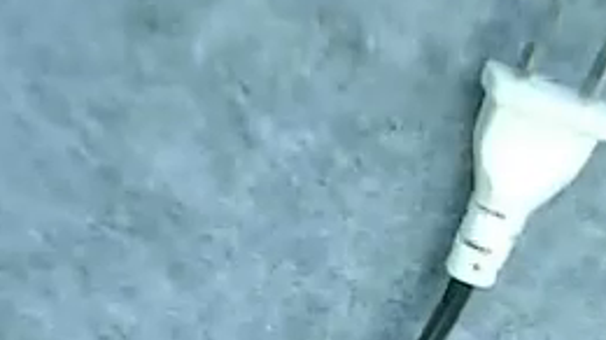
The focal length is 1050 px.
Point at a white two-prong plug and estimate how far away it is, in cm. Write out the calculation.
Location: (539, 129)
Opposite edges: (473, 139), (585, 160)
Span in pixels = √((585 - 473)² + (160 - 139)²) = 114 px
Physical span ≈ 2.0 cm
Depth = focal length · physical span / span in pixels = 1050 · 2.0 / 114 = 18.4 cm
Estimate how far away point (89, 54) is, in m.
0.183
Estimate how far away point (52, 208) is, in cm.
19.2
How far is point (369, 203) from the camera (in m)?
0.194
